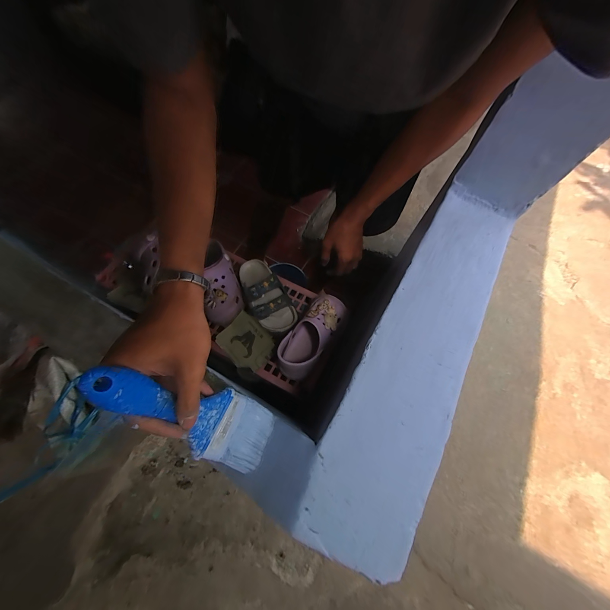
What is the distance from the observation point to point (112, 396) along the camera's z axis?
0.18 metres

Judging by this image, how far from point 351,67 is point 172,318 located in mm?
274

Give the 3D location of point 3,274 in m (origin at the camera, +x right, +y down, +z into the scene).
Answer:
(-0.539, -0.054, 0.460)

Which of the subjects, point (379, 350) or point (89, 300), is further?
point (89, 300)

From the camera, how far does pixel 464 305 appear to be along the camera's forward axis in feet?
1.20

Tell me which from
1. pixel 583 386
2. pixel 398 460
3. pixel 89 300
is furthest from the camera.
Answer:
pixel 583 386

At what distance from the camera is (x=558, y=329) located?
87.4cm

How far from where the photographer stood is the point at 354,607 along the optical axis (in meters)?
0.54

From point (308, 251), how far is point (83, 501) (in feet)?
3.60

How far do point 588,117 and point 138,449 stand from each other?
1.00m

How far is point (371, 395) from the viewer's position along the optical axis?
0.32m

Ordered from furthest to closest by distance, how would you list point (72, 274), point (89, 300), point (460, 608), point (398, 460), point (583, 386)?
1. point (72, 274)
2. point (583, 386)
3. point (460, 608)
4. point (89, 300)
5. point (398, 460)

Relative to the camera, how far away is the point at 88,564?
57.0 cm

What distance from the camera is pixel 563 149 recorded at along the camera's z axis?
33.5 cm

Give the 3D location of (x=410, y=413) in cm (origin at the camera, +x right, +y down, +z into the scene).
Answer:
(12.5, 12.9, 30.7)

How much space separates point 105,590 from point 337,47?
39.33 inches

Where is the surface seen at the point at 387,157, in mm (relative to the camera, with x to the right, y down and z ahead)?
(128, -230, 402)

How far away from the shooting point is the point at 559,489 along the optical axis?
64.2 centimetres

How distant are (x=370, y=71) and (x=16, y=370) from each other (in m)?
0.81

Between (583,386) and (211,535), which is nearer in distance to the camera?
(211,535)

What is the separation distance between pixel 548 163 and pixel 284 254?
95.4 cm

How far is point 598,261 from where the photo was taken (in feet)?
3.56
